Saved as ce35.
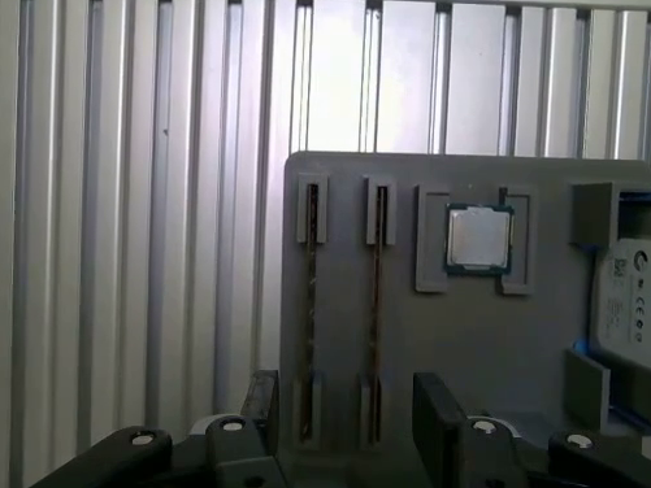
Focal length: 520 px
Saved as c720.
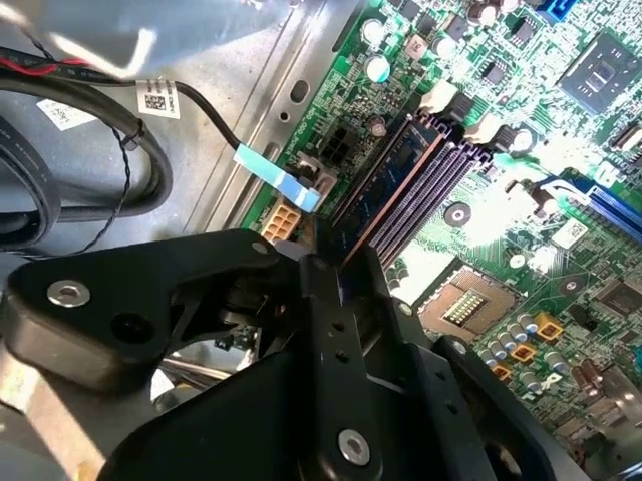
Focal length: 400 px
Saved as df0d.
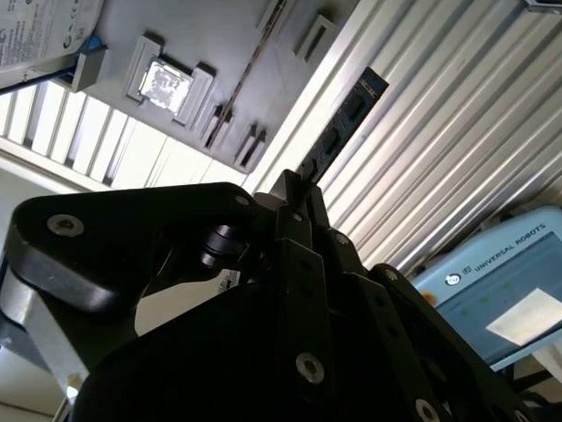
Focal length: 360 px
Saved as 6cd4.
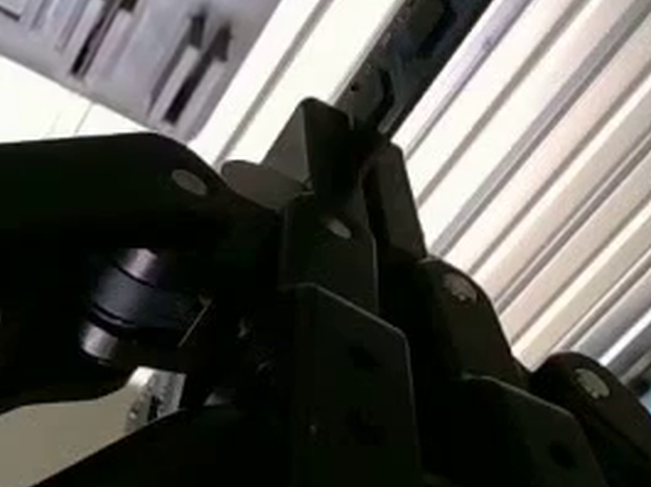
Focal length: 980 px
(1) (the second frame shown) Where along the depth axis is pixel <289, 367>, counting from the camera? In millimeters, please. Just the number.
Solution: 76
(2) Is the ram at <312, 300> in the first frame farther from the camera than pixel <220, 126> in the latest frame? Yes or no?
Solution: no
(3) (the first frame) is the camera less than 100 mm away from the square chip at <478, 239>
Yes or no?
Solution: no
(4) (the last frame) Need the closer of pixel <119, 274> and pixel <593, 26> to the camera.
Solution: pixel <119, 274>
